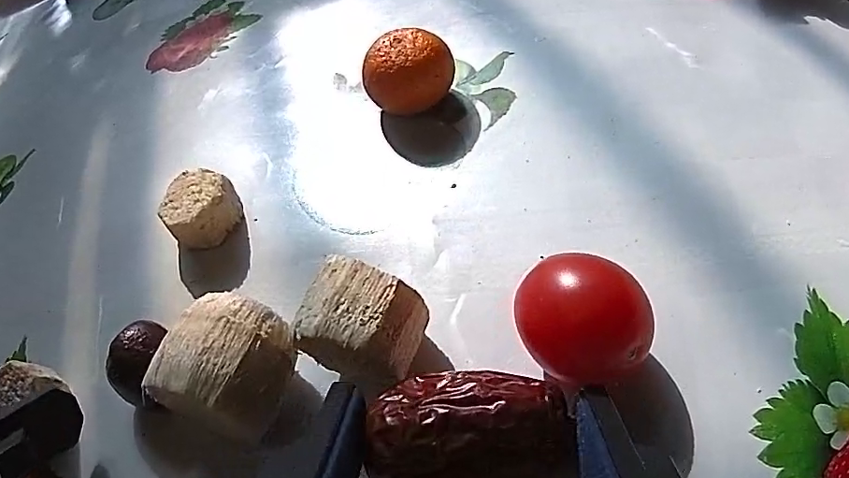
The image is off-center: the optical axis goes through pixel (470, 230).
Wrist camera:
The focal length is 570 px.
Input: I need the 3D location of the wrinkled dark-red date in the camera's coordinate frame (x right, y up, z forward). What is it in inches?
Output: (0.0, -1.5, 4.3)
